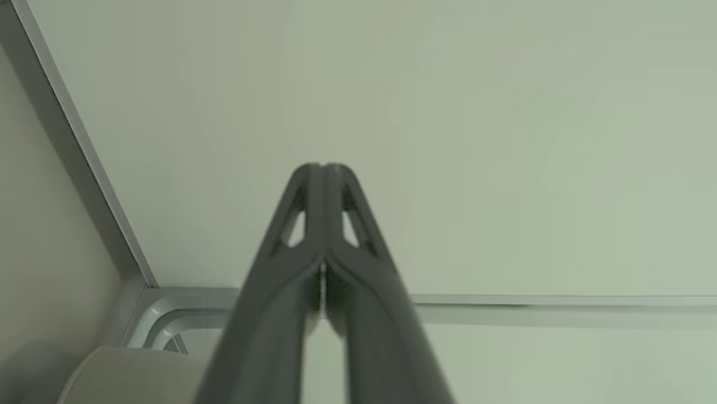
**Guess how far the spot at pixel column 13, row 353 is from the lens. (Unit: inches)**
25.8

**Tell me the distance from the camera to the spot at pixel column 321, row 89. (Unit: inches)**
24.7

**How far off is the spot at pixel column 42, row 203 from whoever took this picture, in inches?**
27.8

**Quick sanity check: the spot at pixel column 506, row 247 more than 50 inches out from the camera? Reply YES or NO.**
NO

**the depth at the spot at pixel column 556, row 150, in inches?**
26.8

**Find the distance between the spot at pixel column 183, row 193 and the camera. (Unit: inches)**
29.5

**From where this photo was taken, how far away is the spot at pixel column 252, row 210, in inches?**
30.3

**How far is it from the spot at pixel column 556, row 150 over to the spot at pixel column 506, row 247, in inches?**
7.4

